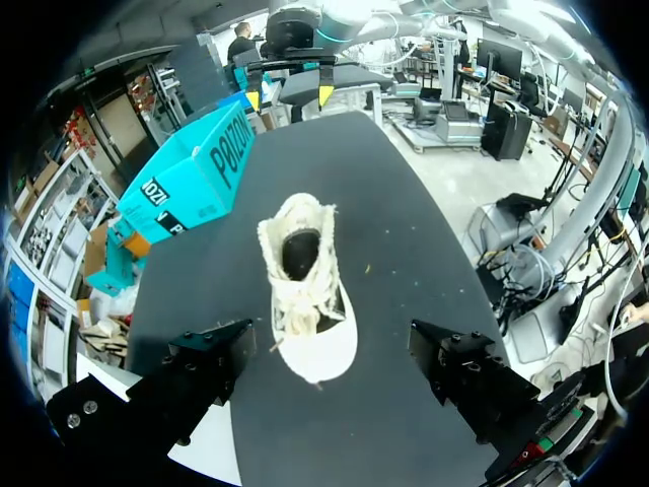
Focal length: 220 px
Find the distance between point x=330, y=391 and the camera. 8.3 in.
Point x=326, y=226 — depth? 8.6 in.
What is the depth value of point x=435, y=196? 52.2 in.
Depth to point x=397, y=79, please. 90.8 in.
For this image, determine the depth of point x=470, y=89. 74.6 in.
